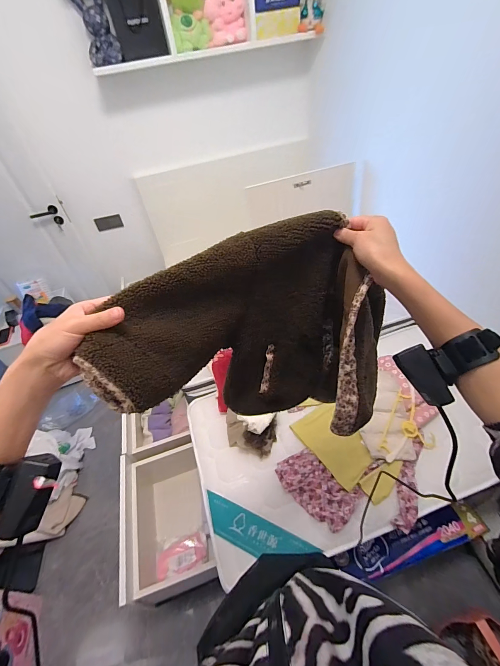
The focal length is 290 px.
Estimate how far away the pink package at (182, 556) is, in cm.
116.1
